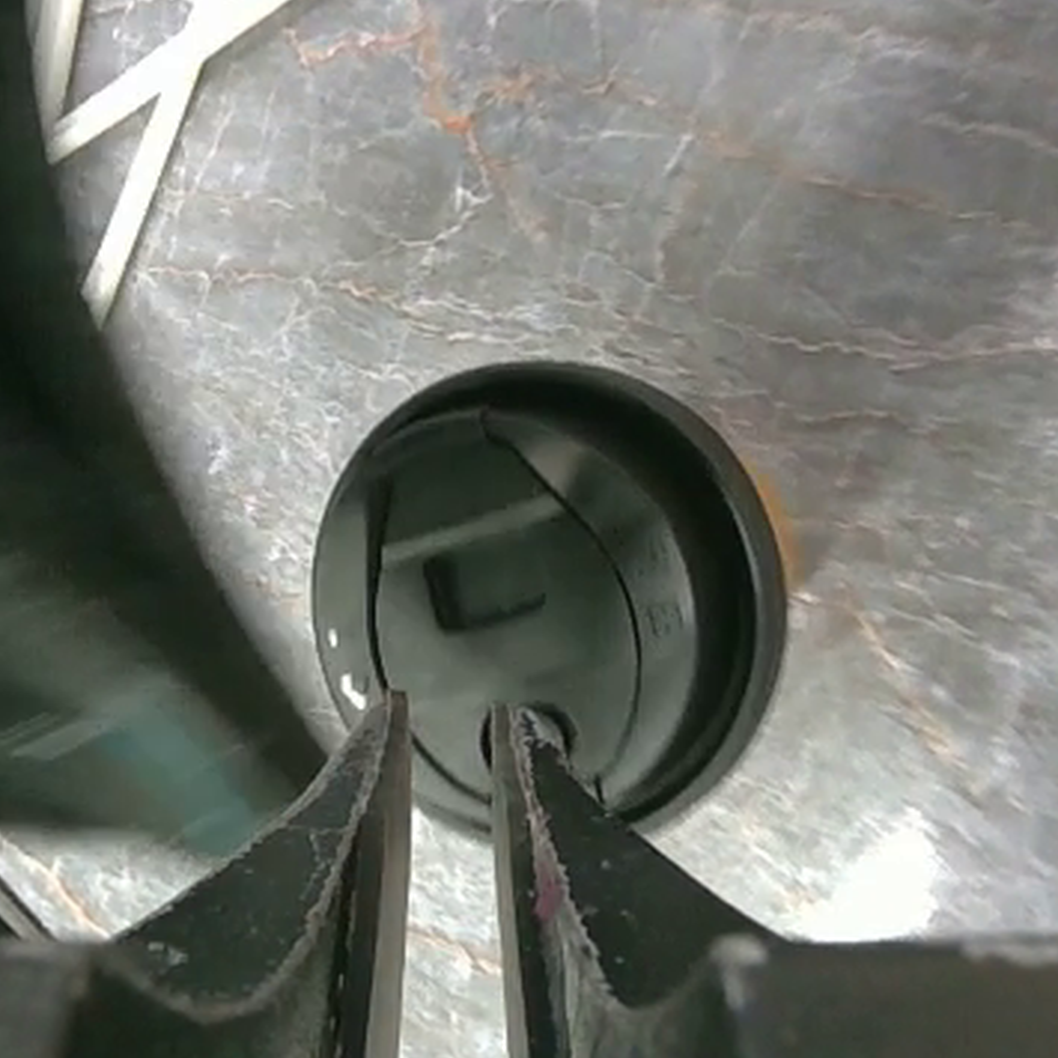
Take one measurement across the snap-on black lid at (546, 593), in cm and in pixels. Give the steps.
Actual size ≈ 8.1 cm
Opposite edges: (313, 606), (781, 580)
Apparent size = √((781 − 313)² + (606 − 580)²) = 469 px
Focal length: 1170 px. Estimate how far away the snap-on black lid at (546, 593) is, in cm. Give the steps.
Depth = focal length × actual size ÷ apparent size = 1170 × 8.1 ÷ 469 = 20.2 cm
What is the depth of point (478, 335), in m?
0.307
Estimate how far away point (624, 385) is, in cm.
19.7
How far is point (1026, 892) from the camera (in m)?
0.262
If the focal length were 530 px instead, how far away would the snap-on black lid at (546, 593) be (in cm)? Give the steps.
Depth = focal length × actual size ÷ apparent size = 530 × 8.1 ÷ 469 = 9.2 cm
